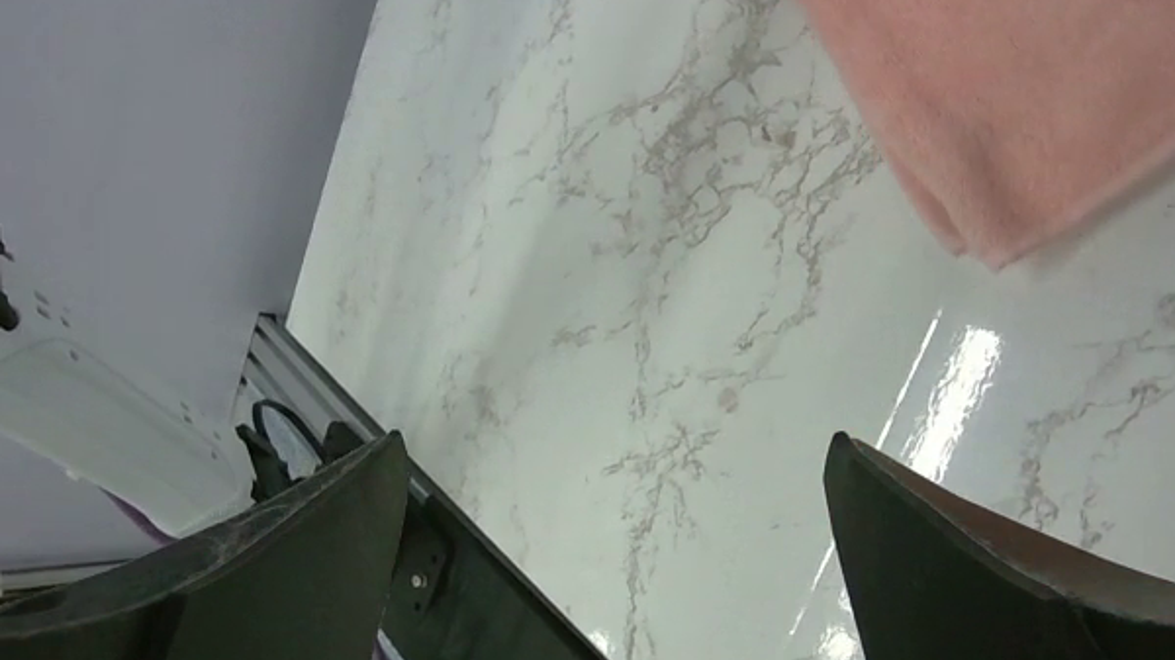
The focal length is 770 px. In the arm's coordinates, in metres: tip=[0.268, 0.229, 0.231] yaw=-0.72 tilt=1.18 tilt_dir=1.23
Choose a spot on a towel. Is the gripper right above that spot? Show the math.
Towel: pixel (1033, 36)
Going straight down, the gripper lands at: (976, 466)
Gap right in the picture ≈ 0.038 m
Gap up in the picture ≈ 0.174 m
Picture right, in the arm's axes = (cos(yaw), sin(yaw)) = (cos(-0.72), sin(-0.72)) = (0.752, -0.659)
Picture up, in the arm's axes = (-sin(yaw), cos(yaw)) = (0.659, 0.752)
Move = gap right × picture right + gap up × picture up = 0.038 × (0.752, -0.659) + 0.174 × (0.659, 0.752) = (0.143, 0.106) m
New position = tip + move = (0.268, 0.229) + (0.143, 0.106) = (0.411, 0.335) m
Length of the move = √(0.143² + 0.106²) = 0.178 m
Lined up (within 0.02 m)? 0.178 ≥ 0.02, so no
